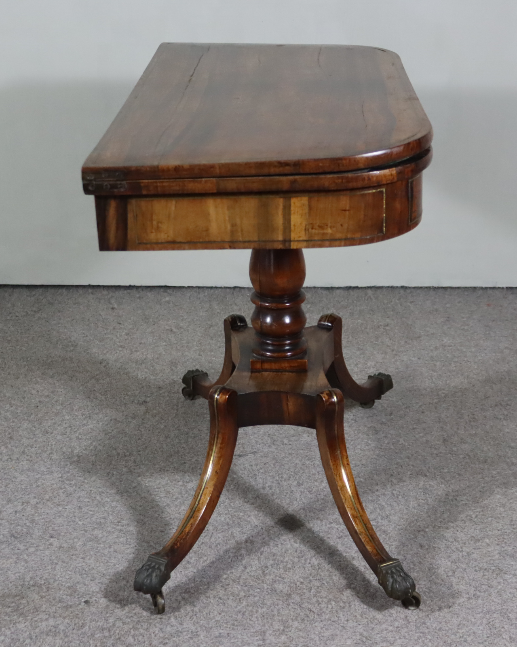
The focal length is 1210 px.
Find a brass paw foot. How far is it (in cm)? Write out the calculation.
Position in the image: (398, 584)
Endpoints: (382, 563), (417, 608)
Span in pixels = √((417 − 382)² + (608 − 563)²) = 57 px
True span ≈ 8.7 cm
Depth = focal length × true span / span in pixels = 1210 × 8.7 / 57 = 184.7 cm
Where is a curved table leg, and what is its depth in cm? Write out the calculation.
Position in the image: (200, 500)
Endpoints: (153, 603), (235, 391)
Span in pixels = √((235 − 153)² + (603 − 391)²) = 227 px
True span ≈ 36.6 cm
Depth = focal length × true span / span in pixels = 1210 × 36.6 / 227 = 195.1 cm
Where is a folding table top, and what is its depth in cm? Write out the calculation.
Position in the image: (261, 115)
Endpoints: (103, 136), (419, 102)
Span in pixels = √((419 − 103)² + (136 − 102)²) = 318 px
True span ≈ 47.3 cm
Depth = focal length × true span / span in pixels = 1210 × 47.3 / 318 = 180.0 cm
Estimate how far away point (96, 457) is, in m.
2.286
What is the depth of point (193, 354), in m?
2.687
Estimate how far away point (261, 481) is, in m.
2.201
